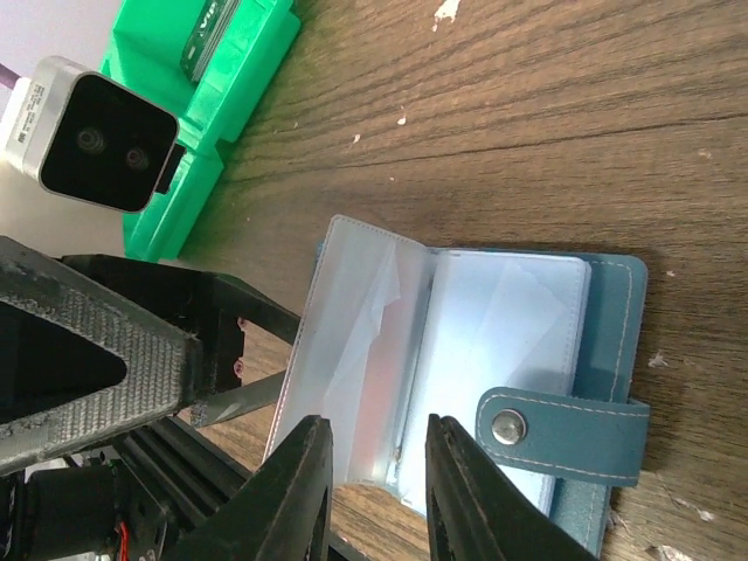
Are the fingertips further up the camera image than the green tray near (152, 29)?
No.
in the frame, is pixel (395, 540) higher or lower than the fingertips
In the frame, pixel (395, 540) appears lower than the fingertips.
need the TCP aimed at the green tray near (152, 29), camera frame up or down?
Should be up.
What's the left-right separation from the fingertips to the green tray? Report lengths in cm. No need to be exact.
Maybe 20 cm left.
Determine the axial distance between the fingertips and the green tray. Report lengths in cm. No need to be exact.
Approximately 38 cm.
